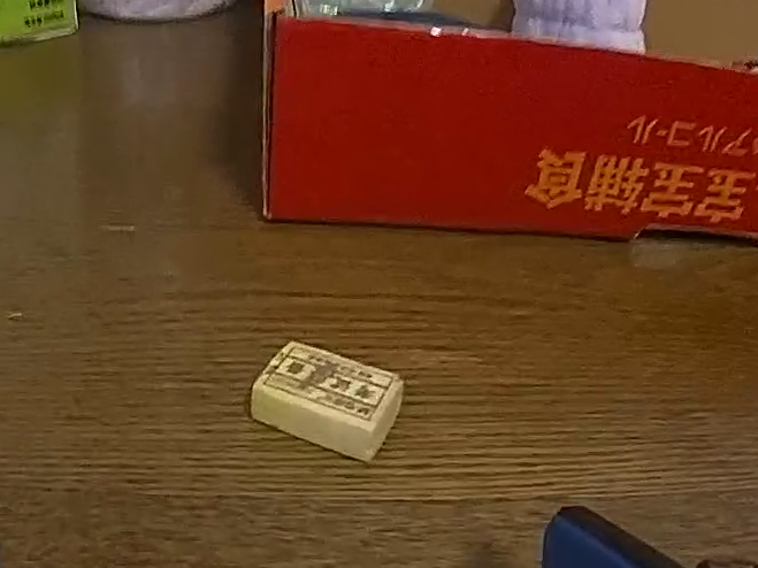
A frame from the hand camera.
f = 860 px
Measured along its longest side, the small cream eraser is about 33 millimeters.
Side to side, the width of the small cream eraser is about 22 millimeters.
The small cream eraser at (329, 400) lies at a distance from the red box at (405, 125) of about 103 millimeters.
